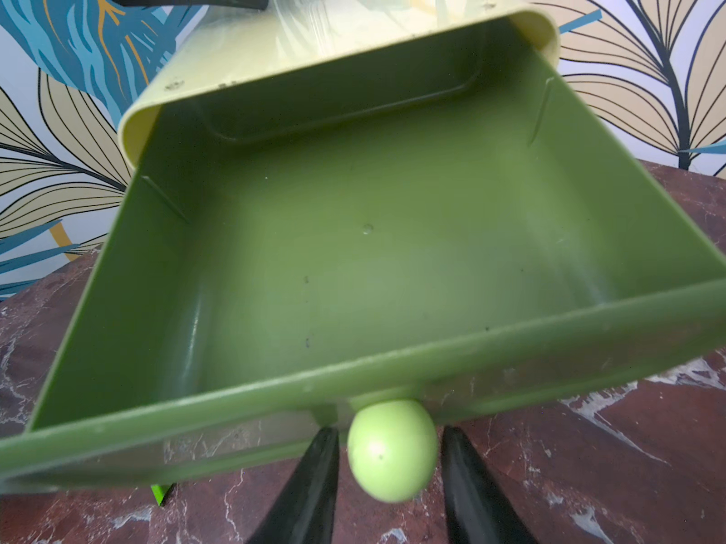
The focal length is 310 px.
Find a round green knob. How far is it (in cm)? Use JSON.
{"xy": [391, 450], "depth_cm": 7.6}
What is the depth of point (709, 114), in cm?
34.9
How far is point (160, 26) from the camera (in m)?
0.477
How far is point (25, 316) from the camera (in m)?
0.398
